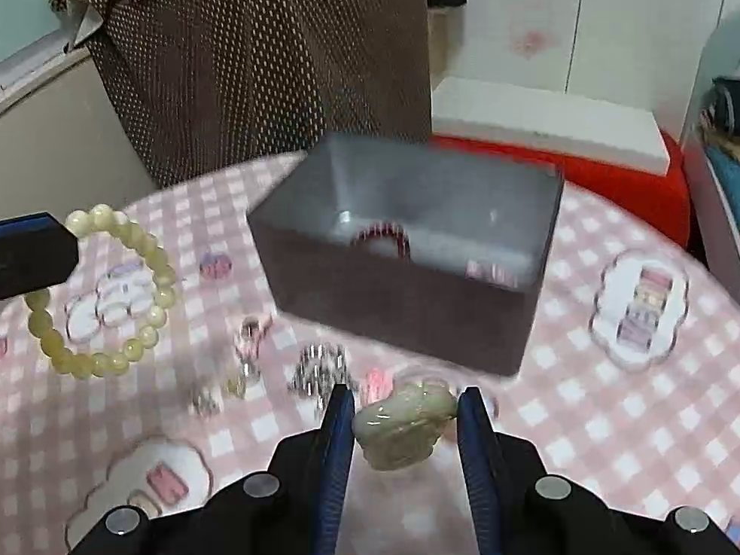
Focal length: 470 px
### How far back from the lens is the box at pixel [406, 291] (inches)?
about 8.2 in

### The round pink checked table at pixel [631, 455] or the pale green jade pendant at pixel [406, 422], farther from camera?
the round pink checked table

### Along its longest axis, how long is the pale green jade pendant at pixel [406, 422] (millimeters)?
about 32 mm

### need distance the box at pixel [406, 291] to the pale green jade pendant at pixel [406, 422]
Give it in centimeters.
about 9.3 cm

